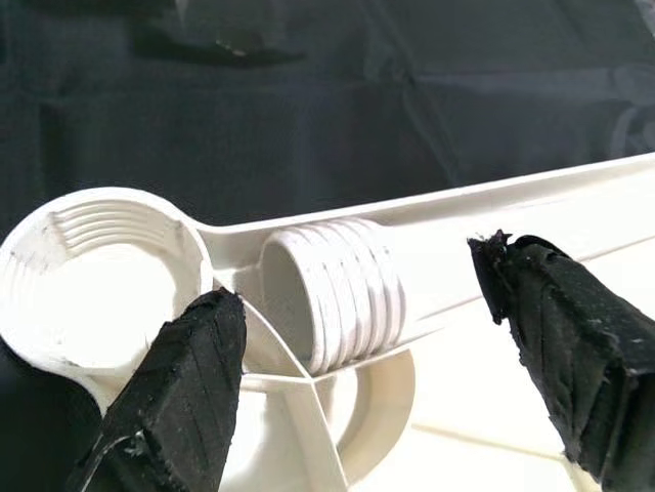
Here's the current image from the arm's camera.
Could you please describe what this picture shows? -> Two black, rough-surfaced gripper fingers are positioned over a white plastic structure with a round threaded socket and a ridged cylinder, all resting against a dark, creased sheet.
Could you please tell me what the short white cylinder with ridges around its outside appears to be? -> A threaded plastic piece
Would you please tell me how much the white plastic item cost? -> Sorry, the photo can't show its price.
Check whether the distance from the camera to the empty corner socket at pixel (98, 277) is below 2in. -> no
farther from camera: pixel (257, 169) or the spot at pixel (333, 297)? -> Out of pixel (257, 169) and the spot at pixel (333, 297), the one further from the camera is pixel (257, 169).
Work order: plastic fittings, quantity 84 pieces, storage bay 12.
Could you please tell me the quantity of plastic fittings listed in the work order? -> The work order lists 84 pieces.
